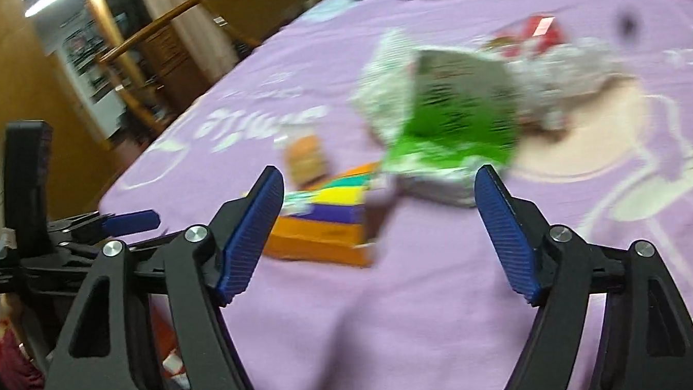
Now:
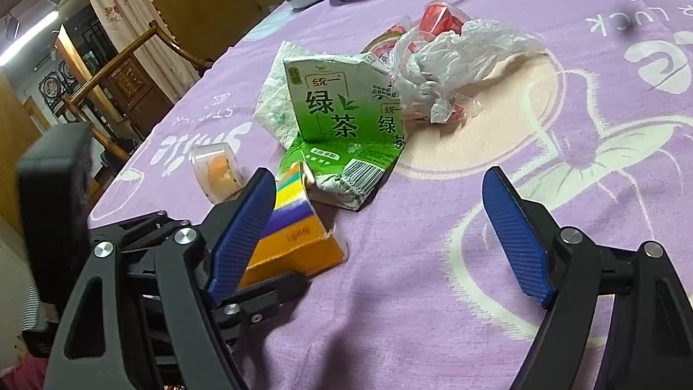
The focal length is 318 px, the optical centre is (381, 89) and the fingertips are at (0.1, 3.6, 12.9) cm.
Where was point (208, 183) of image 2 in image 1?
[289, 165]
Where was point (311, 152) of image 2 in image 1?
[421, 146]
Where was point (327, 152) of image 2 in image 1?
[437, 147]
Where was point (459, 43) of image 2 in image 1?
[576, 57]
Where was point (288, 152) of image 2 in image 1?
[392, 142]
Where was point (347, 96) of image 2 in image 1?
[470, 93]
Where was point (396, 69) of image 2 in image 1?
[525, 74]
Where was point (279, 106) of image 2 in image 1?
[383, 94]
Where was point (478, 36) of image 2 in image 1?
[592, 53]
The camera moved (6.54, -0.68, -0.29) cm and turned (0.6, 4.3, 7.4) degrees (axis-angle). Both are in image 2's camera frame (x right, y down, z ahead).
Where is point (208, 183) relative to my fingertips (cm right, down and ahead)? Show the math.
In image 1: (289, 165)
Lens distortion: too large to triangulate
Estimated depth ≈ 22.3 cm
Right of the camera ≈ -14.1 cm
Down from the camera ≈ 7.7 cm
From the fingertips = (right, down, depth) - fingertips = (-14.1, 7.7, 22.3) - (0.1, 3.6, 12.9) = (-14.2, 4.1, 9.4) cm
Is that point where the fingertips would close? no
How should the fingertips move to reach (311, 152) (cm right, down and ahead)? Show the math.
In image 1: (421, 146)
Lens distortion: small
With the camera's turn undone = (421, 146) rotated by (-0.6, -4.3, -7.4) degrees = (404, 145)
Disparity in x = 404 - 311 = 93 px
Pixels from centre = 404 - 381 = 23 px
Depth = (focal length × move right - pixels from centre × move ahead) / disparity = (318 × 6.54 - 23 × (-0.29)) / 93 = (2079.72 - (-6.67)) / 93 = 2086.39 / 93 = 22.4 cm
Right of the camera ≈ -5.1 cm
Down from the camera ≈ 4.6 cm
From the fingertips = (right, down, depth) - fingertips = (-5.1, 4.6, 22.4) - (0.1, 3.6, 12.9) = (-5.2, 1.0, 9.5) cm
Is that point where the fingertips would close? no
